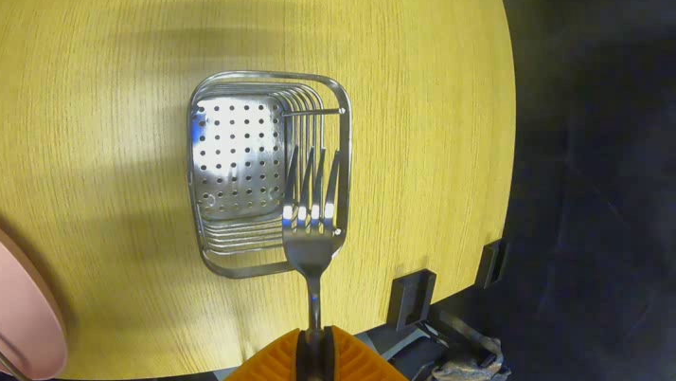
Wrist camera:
Input: What is the distance between the camera and the surface at 433,59 (inches)? A rough figure will do. Say it as you would aloud.
Output: twelve inches
Input: Find the distance between the surface at 514,13 and the camera. Answer in inches. A rough figure will do. Say it as you would aloud.
Output: twenty-two inches
Input: Compare the surface at 542,150 with the surface at 90,194: which one is closer to the camera?
Output: the surface at 90,194
